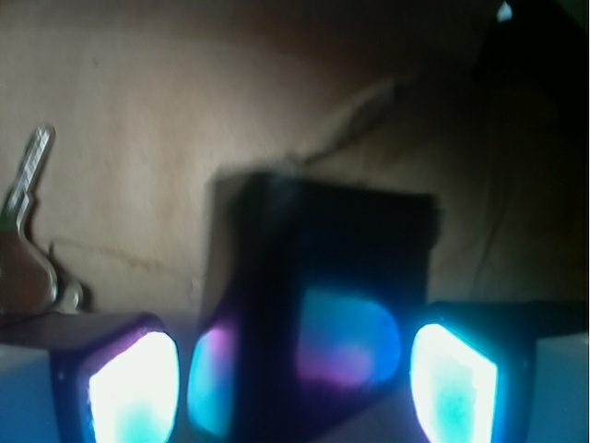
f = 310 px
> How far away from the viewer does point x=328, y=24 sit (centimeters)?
It's about 8.9 cm away.
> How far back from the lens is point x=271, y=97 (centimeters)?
I'd estimate 8.7 cm.
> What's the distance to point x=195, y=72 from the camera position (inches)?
The depth is 3.4 in.
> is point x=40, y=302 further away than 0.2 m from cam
no
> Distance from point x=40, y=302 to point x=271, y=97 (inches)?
Around 3.4 in.
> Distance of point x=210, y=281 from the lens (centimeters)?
8.1 cm.
